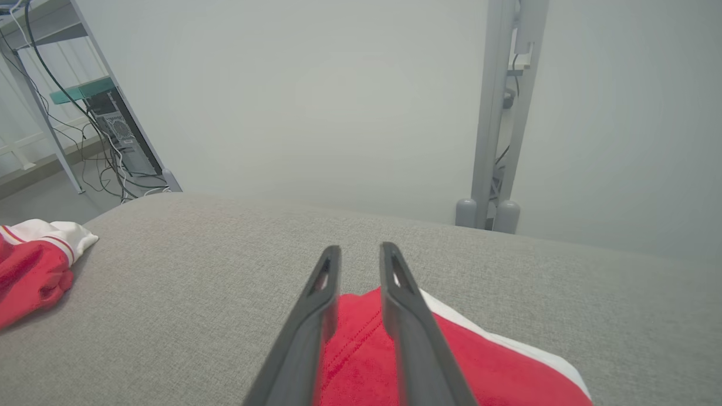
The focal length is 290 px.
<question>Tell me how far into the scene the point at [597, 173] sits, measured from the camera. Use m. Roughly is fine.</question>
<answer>Roughly 0.46 m from the viewpoint.</answer>
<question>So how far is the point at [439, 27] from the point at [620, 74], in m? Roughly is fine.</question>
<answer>Best guess: 0.25 m.</answer>
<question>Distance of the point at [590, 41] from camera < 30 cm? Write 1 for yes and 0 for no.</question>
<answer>0</answer>
